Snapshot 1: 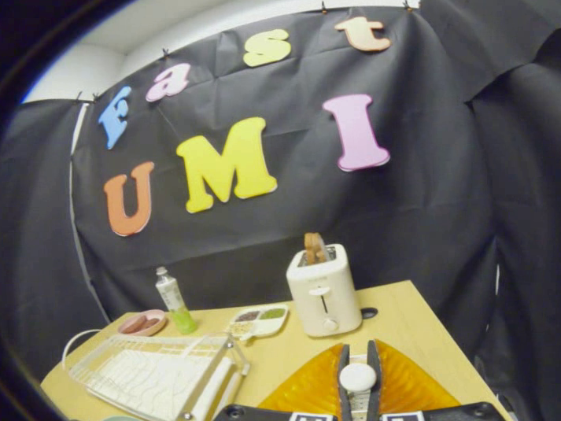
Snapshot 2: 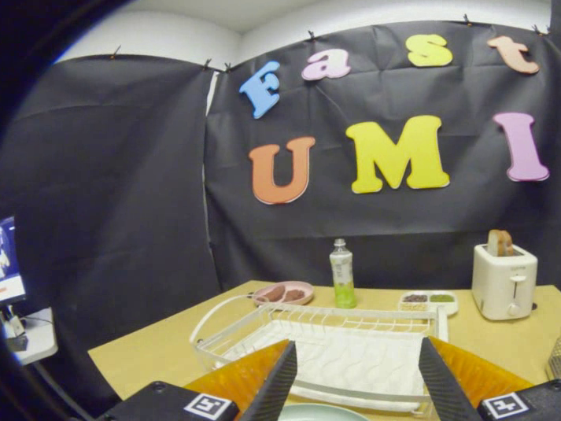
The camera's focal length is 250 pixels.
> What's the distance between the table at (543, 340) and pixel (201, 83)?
About 66.8 in.
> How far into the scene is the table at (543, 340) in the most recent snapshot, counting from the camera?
About 8.4 in.
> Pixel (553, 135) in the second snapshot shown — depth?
About 18.1 in.
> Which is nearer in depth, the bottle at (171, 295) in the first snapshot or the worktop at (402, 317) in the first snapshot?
The worktop.
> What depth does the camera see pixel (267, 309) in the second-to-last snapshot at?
About 25.6 in.
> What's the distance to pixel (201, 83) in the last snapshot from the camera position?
About 44.7 in.
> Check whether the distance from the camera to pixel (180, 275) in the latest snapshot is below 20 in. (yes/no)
No.
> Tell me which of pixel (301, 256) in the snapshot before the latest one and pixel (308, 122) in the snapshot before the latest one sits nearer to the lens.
Pixel (301, 256) in the snapshot before the latest one.
